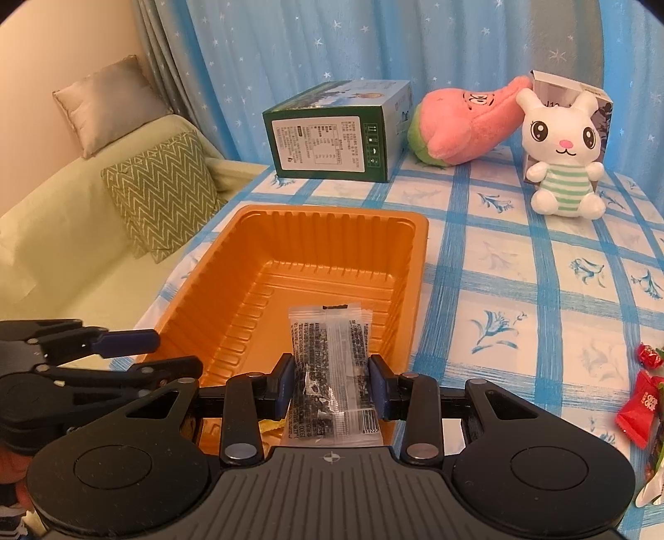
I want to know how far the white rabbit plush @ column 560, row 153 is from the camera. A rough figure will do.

approximately 0.30 metres

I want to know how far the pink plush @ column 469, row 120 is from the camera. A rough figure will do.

approximately 0.40 metres

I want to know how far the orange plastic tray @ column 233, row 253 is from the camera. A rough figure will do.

approximately 0.32 metres

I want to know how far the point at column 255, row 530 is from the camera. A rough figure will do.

approximately 0.04 metres

